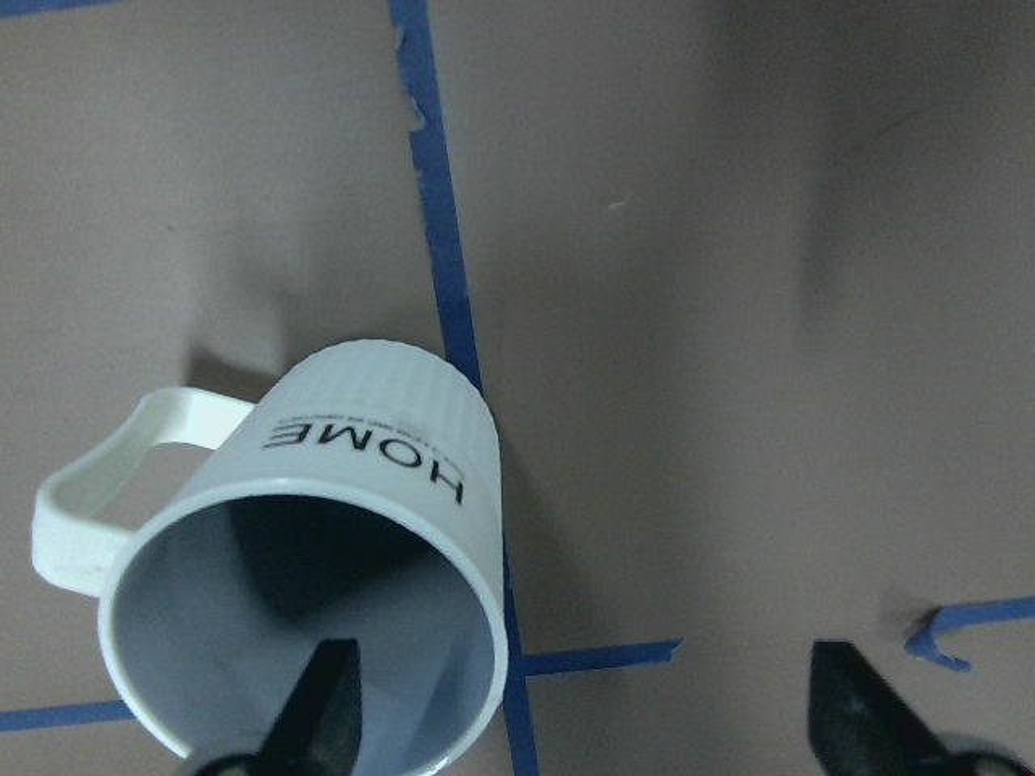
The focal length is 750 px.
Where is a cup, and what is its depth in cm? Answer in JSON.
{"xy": [228, 561], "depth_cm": 20.0}
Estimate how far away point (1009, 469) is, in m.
0.245
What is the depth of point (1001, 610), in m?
0.267
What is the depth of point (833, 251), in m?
0.216
